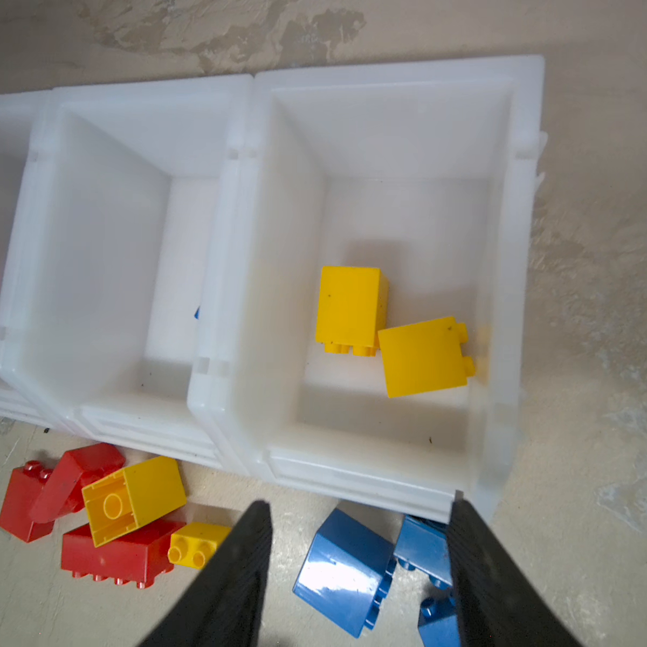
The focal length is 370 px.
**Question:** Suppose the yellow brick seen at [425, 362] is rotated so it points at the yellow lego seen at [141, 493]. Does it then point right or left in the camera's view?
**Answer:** Left.

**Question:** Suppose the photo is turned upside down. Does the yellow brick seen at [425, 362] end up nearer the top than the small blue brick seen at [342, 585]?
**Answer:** No.

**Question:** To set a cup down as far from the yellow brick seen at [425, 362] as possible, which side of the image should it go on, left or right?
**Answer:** Left.

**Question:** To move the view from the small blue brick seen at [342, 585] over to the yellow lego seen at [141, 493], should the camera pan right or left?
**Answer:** Left.

